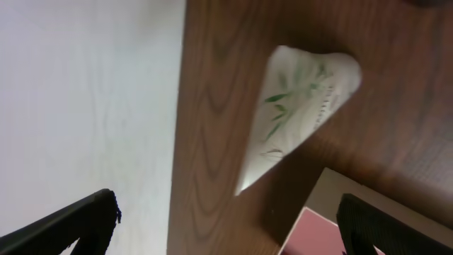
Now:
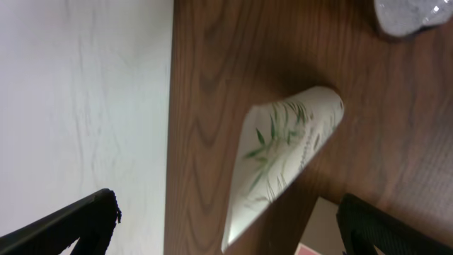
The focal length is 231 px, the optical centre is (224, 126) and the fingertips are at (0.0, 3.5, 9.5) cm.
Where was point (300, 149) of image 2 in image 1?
[318, 105]
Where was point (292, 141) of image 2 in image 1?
[312, 94]
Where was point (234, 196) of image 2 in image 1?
[252, 143]
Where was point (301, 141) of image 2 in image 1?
[321, 96]
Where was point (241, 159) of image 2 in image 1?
[264, 101]
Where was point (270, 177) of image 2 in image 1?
[287, 129]
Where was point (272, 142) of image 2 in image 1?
[293, 90]
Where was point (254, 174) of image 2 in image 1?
[273, 123]
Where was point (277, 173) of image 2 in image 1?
[294, 126]
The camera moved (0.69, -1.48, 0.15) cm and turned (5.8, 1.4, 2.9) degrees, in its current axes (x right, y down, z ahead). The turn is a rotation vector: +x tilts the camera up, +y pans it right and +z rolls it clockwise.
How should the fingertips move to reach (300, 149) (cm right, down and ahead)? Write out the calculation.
Match in image 1: (318, 105)
Lens distortion: small
With the camera's turn undone = (318, 105) rotated by (-5.8, -1.4, -2.9) degrees = (310, 124)
Disparity in y = 124 − 149 = -25 px
Pixels from centre = 124 − 126 = -2 px
Depth = (focal length × move down − pixels from centre × move ahead) ÷ disparity = (231 × (-1.48) − (-2) × 0.15) ÷ (-25) = (-341.88 − (-0.3)) ÷ (-25) = -341.58 ÷ (-25) = 13.7 cm
Right of the camera = (x − centre x) × depth ÷ focal length = (300 − 224) × 13.7 ÷ 231 = 4.5 cm
Down from the camera = (y − centre y) × depth ÷ focal length = (149 − 126) × 13.7 ÷ 231 = 1.4 cm
From the fingertips = (right, down, depth) − fingertips = (4.5, 1.4, 13.7) − (0.0, 3.5, 9.5) = (4.5, -2.1, 4.2) cm
Would closing now pinch that exact spot? no
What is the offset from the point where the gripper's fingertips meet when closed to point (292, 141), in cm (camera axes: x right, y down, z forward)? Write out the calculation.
Match in image 1: (312, 94)
Lens distortion: small
With the camera's turn undone = (312, 94) rotated by (-5.8, -1.4, -2.9) degrees = (304, 114)
Disparity in y = 114 − 141 = -27 px
Pixels from centre = 114 − 126 = -12 px
Depth = (focal length × move down − pixels from centre × move ahead) ÷ disparity = (231 × (-1.48) − (-12) × 0.15) ÷ (-27) = (-341.88 − (-1.8)) ÷ (-27) = -340.08 ÷ (-27) = 12.6 cm
Right of the camera = (x − centre x) × depth ÷ focal length = (292 − 224) × 12.6 ÷ 231 = 3.7 cm
Down from the camera = (y − centre y) × depth ÷ focal length = (141 − 126) × 12.6 ÷ 231 = 0.8 cm
From the fingertips = (right, down, depth) − fingertips = (3.7, 0.8, 12.6) − (0.0, 3.5, 9.5) = (3.7, -2.7, 3.1) cm
Would closing now pinch that exact spot? no
